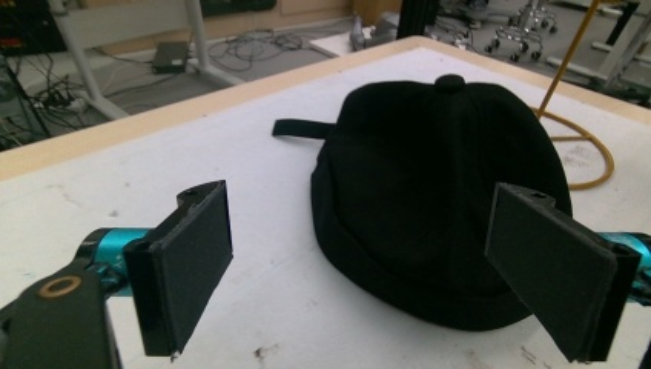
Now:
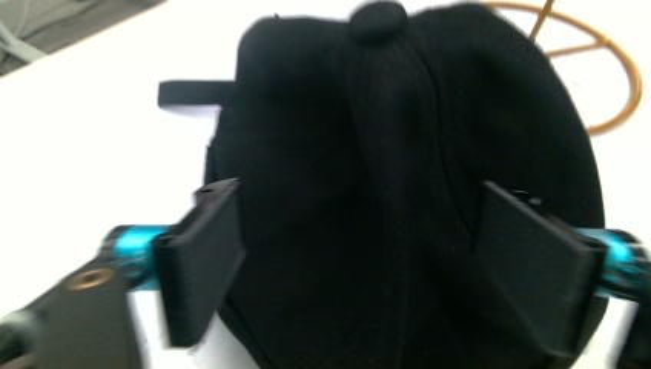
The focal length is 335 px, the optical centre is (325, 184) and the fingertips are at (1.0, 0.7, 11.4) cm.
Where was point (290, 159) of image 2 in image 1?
[380, 162]
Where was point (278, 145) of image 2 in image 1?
[372, 151]
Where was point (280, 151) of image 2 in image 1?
[374, 157]
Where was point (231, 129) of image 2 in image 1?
[339, 144]
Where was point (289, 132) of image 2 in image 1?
[380, 147]
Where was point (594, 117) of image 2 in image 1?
[578, 178]
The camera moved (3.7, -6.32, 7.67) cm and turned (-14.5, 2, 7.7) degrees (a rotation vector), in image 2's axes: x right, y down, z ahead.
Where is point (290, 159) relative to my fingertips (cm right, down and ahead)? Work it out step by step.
In image 1: (380, 162)
Lens distortion: small
Corrected for the turn = (380, 162) rotated by (14.5, -2, -7.7) degrees = (361, 67)
Shift in y = 67 - 159 = -92 px
Pixels from centre = 67 - 184 = -117 px
Depth = (focal length * move down - pixels from centre * move ahead) / shift = (335 * (-6.32) - (-117) * 7.67) / (-92) = (-2117.2 - (-897.39)) / (-92) = -1219.81 / (-92) = 13.3 cm
Right of the camera = (x - centre x) * depth / focal length = (290 - 325) * 13.3 / 335 = -1.4 cm
Down from the camera = (y - centre y) * depth / focal length = (159 - 184) * 13.3 / 335 = -1.0 cm
From the fingertips = (right, down, depth) - fingertips = (-1.4, -1.0, 13.3) - (1.0, 0.7, 11.4) = (-2.4, -1.7, 1.9) cm
Is that point where the fingertips would close? no
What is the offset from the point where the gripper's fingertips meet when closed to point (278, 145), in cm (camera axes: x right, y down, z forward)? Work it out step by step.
In image 1: (372, 151)
Lens distortion: small
Corrected for the turn = (372, 151) rotated by (14.5, -2, -7.7) degrees = (352, 56)
Shift in y = 56 - 145 = -89 px
Pixels from centre = 56 - 184 = -128 px
Depth = (focal length * move down - pixels from centre * move ahead) / shift = (335 * (-6.32) - (-128) * 7.67) / (-89) = (-2117.2 - (-981.76)) / (-89) = -1135.44 / (-89) = 12.8 cm
Right of the camera = (x - centre x) * depth / focal length = (278 - 325) * 12.8 / 335 = -1.8 cm
Down from the camera = (y - centre y) * depth / focal length = (145 - 184) * 12.8 / 335 = -1.5 cm
From the fingertips = (right, down, depth) - fingertips = (-1.8, -1.5, 12.8) - (1.0, 0.7, 11.4) = (-2.8, -2.2, 1.4) cm
Is that point where the fingertips would close? no
